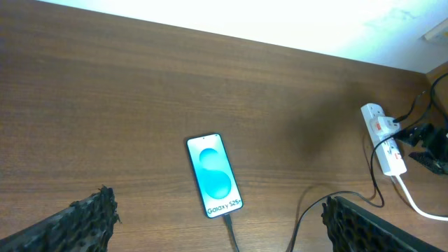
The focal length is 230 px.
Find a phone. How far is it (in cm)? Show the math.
Location: (211, 164)
Endpoints: (203, 136), (225, 213)
Size in pixels = sqrt((225 - 203)^2 + (213 - 136)^2) = 80 px
Real size: about 15.8 cm
Depth = focal length * real size / size in pixels = 230 * 15.8 / 80 = 45.4 cm
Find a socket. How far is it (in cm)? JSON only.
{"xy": [393, 165], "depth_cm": 58.5}
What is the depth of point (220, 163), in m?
0.46
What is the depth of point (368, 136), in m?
0.64
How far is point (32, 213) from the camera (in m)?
0.34
